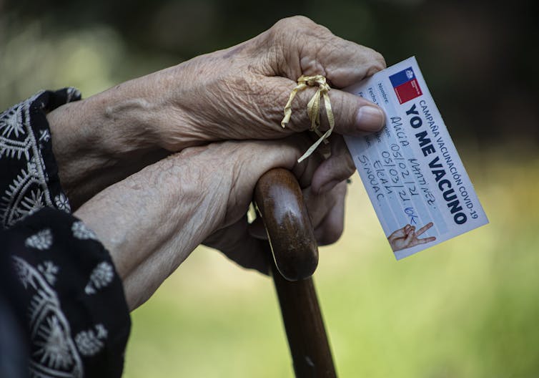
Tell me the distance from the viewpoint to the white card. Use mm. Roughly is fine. 446 mm
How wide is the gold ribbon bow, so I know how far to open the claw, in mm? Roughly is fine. 24 mm
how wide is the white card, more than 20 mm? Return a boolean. true
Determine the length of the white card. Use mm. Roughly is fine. 94 mm
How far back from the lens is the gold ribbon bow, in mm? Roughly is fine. 446 mm
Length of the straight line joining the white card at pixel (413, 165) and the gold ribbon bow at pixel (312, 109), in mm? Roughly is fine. 60 mm
